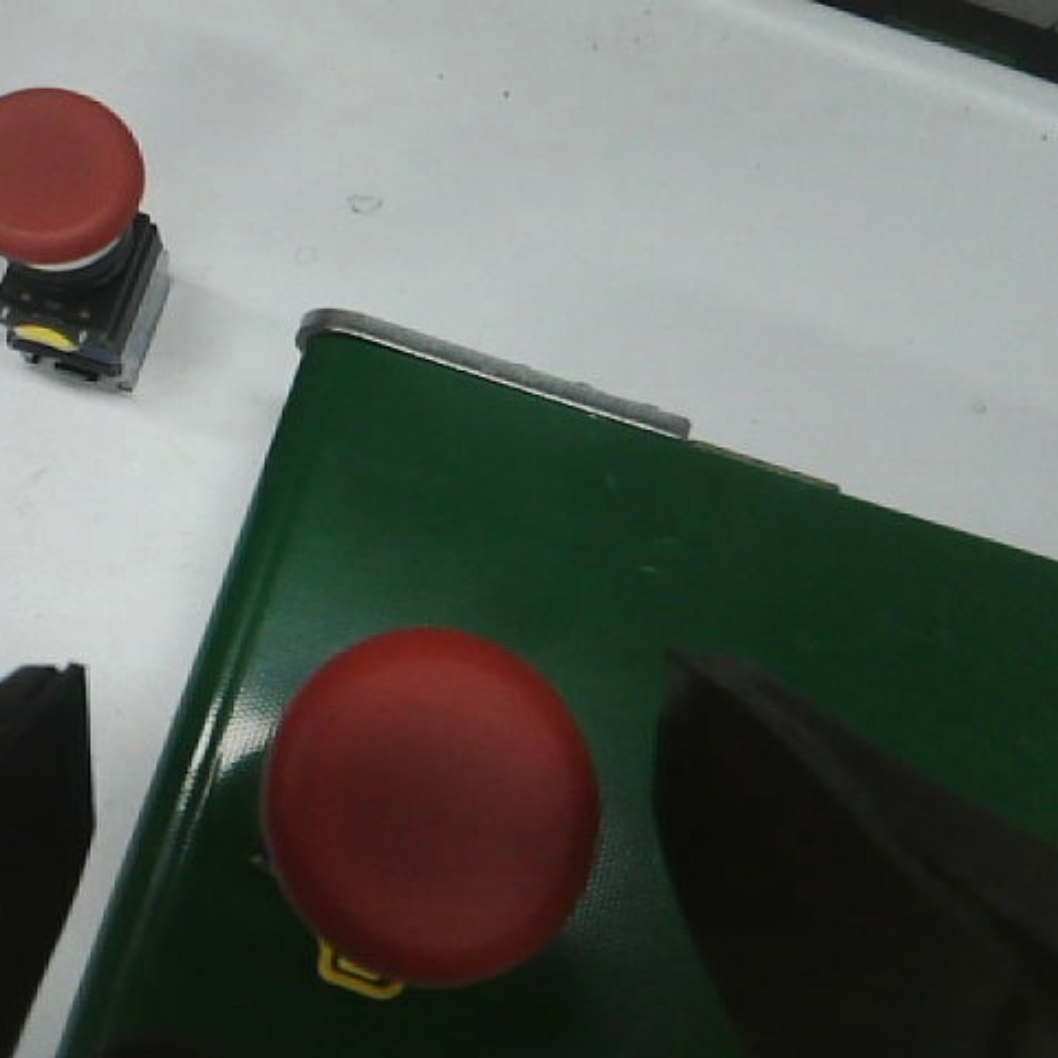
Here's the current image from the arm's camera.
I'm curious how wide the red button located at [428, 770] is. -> 35 mm
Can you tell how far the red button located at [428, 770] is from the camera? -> 111 mm
